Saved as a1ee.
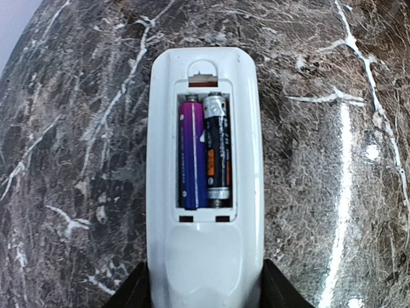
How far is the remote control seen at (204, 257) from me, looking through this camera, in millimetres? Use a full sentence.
The camera sees the remote control seen at (204, 257) at a depth of 78 millimetres.
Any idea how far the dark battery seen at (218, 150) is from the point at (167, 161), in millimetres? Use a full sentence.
The Euclidean distance from the dark battery seen at (218, 150) to the point at (167, 161) measures 21 millimetres.
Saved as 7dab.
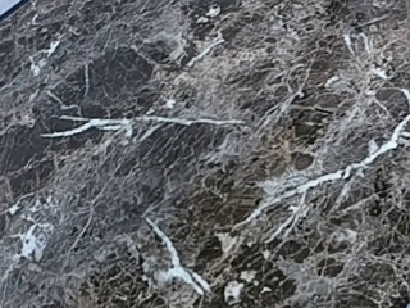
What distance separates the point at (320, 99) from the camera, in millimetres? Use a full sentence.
Measured from the camera, the point at (320, 99) is 354 millimetres away.
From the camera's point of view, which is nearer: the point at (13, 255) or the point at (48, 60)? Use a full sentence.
In the comparison between the point at (13, 255) and the point at (48, 60), the closer to the camera is the point at (13, 255).
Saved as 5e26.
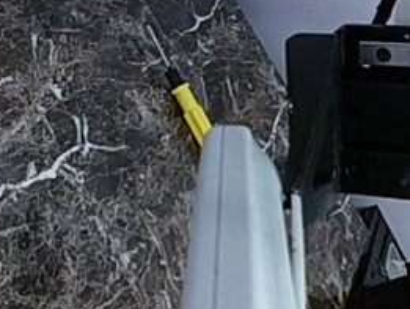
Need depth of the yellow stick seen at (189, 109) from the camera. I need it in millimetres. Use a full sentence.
Along the camera's viewing axis, the yellow stick seen at (189, 109) is 516 millimetres out.
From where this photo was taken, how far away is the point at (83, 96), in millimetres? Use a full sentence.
Seen from the camera, the point at (83, 96) lies at a depth of 427 millimetres.
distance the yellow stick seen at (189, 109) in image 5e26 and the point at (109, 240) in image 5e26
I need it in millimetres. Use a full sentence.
The estimated distance from the point at (109, 240) in image 5e26 to the yellow stick seen at (189, 109) in image 5e26 is 172 millimetres.
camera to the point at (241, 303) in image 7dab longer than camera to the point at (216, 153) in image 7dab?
Nope
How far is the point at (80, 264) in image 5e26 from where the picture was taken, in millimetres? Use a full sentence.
In camera coordinates, the point at (80, 264) in image 5e26 has a depth of 363 millimetres.
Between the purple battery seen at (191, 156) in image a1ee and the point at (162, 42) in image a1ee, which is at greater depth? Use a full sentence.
Out of the purple battery seen at (191, 156) in image a1ee and the point at (162, 42) in image a1ee, the one further from the camera is the point at (162, 42) in image a1ee.
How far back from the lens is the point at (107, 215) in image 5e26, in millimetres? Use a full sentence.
The estimated depth of the point at (107, 215) in image 5e26 from the camera is 400 millimetres.
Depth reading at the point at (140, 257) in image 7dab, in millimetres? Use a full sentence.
Looking through the camera, the point at (140, 257) in image 7dab is about 309 millimetres away.
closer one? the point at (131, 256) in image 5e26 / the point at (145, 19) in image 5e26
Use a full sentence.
Between the point at (131, 256) in image 5e26 and the point at (145, 19) in image 5e26, the lens is nearest to the point at (131, 256) in image 5e26.
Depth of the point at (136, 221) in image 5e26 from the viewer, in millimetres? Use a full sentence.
From where the picture was taken, the point at (136, 221) in image 5e26 is about 421 millimetres away.
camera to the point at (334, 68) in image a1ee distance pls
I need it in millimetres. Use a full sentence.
From the lens, the point at (334, 68) in image a1ee is about 168 millimetres away.
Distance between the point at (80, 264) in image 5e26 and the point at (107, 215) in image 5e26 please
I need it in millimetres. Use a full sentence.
In the real scene, the point at (80, 264) in image 5e26 and the point at (107, 215) in image 5e26 are separated by 49 millimetres, point to point.
